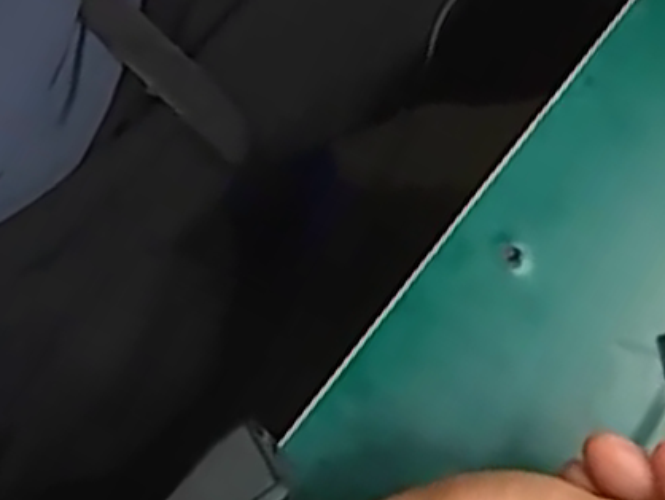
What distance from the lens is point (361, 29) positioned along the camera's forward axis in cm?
62.5

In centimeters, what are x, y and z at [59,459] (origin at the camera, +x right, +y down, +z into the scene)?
(-13.3, 10.2, 52.6)

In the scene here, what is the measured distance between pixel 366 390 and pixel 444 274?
0.051m

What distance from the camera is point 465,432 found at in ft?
1.259

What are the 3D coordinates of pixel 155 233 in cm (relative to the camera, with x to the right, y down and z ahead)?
(-9.2, -0.9, 56.2)

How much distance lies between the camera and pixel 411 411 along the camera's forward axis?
1.259 ft

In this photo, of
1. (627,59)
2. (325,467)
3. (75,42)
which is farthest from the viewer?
(75,42)

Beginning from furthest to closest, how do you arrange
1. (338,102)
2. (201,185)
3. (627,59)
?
1. (338,102)
2. (201,185)
3. (627,59)

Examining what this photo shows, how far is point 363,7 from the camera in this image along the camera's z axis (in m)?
0.620

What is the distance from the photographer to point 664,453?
32.5 cm

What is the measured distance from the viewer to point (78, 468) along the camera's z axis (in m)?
0.529

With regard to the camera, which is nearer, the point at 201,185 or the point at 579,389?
the point at 579,389

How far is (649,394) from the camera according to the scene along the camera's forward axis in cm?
39.3

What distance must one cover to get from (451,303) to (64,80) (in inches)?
9.18

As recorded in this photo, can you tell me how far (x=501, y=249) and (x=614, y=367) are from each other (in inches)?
2.29

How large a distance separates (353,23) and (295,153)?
88mm

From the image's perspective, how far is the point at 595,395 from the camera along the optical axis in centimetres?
39.1

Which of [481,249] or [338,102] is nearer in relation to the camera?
[481,249]

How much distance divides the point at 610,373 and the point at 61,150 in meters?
0.280

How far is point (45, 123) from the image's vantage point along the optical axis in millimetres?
511

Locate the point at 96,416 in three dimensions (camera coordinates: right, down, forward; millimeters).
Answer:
(-117, 83, 538)

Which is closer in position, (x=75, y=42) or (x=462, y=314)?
(x=462, y=314)

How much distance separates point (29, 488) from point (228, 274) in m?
0.155
